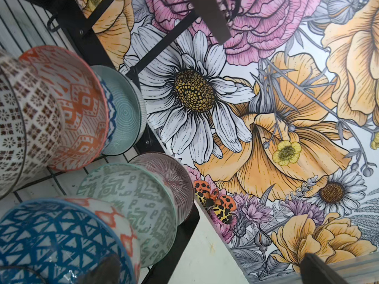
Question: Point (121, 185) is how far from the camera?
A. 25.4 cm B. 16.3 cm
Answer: A

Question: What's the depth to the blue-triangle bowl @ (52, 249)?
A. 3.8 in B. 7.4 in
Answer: B

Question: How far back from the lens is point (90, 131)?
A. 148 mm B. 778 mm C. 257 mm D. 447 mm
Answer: C

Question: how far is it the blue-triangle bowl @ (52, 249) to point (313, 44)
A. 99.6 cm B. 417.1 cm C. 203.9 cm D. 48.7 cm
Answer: D

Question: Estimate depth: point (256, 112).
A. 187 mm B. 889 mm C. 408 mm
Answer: C

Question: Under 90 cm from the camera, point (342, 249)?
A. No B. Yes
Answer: B

